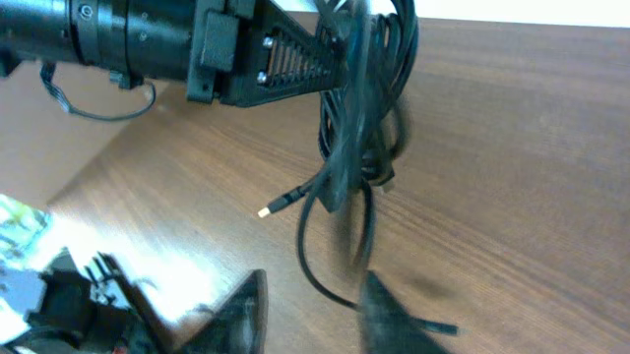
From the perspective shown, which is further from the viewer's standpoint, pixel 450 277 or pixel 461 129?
pixel 461 129

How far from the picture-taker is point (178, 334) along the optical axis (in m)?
0.461

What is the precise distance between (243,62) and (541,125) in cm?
41.5

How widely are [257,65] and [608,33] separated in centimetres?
54.4

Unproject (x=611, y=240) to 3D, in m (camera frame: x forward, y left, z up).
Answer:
(0.321, -0.304, -0.066)

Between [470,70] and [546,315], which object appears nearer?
[546,315]

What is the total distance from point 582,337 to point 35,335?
1.835 feet

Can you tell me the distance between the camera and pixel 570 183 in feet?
1.203

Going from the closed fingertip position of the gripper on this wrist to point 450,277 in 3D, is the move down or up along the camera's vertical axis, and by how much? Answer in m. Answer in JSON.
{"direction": "down", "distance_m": 0.081}

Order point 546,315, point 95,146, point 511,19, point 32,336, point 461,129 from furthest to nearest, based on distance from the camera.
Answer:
point 95,146, point 511,19, point 461,129, point 32,336, point 546,315

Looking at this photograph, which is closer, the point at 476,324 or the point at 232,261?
the point at 476,324

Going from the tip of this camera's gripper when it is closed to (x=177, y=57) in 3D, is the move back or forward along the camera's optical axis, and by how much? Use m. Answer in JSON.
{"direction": "forward", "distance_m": 0.078}

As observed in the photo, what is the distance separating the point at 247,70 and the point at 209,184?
0.465m

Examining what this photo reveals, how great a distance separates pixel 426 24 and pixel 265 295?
579 mm

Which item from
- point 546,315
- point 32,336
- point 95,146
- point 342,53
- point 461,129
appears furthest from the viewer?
point 95,146

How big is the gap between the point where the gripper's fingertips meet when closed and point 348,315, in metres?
0.320

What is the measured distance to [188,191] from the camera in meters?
0.631

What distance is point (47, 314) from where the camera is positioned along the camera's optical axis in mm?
363

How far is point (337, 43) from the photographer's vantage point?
0.214 m

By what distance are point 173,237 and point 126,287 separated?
0.369 feet

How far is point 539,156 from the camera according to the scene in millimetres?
397

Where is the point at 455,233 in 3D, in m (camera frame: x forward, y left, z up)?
(0.386, -0.173, -0.070)

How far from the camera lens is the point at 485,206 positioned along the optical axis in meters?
0.390

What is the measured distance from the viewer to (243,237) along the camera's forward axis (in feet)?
1.677

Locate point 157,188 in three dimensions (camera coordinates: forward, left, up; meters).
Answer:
(0.677, 0.331, -0.027)

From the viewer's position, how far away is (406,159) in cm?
47.2

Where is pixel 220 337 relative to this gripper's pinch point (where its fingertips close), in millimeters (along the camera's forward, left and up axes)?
(-36, 17, 5)
